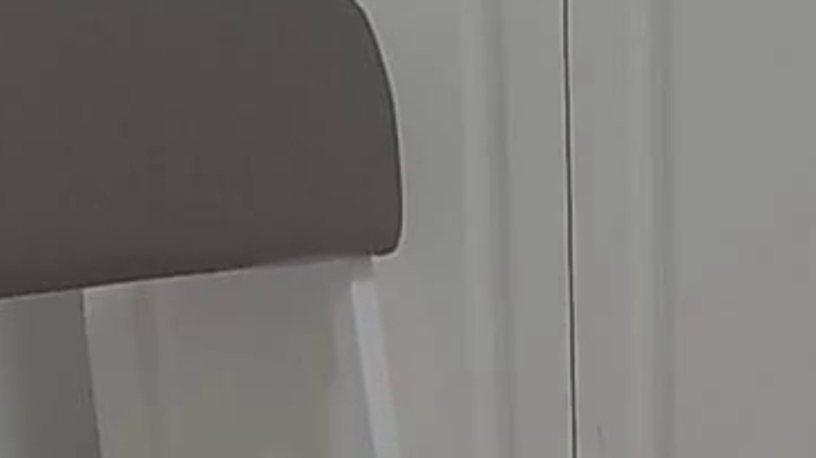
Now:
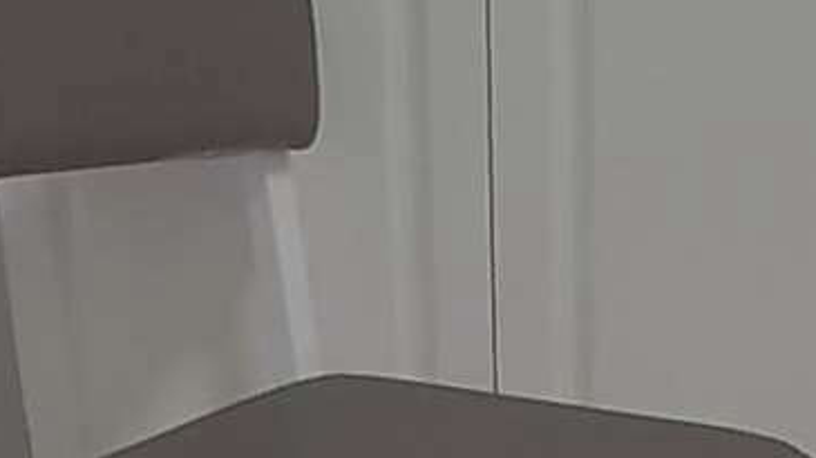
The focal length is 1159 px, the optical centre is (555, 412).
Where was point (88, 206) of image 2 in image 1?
[172, 312]
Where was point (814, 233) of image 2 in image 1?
out of view
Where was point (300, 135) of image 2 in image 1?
[383, 242]
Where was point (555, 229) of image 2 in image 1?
[634, 334]
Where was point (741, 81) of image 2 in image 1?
out of view
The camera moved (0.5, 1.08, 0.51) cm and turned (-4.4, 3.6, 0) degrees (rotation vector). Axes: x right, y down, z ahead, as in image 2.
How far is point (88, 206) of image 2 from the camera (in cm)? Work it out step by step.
In image 1: (172, 312)
Lens distortion: too large to triangulate
Depth by eye ≈ 86.1 cm
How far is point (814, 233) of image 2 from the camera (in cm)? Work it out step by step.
In image 1: out of view, so can't triangulate
Depth by eye ≈ 85.6 cm
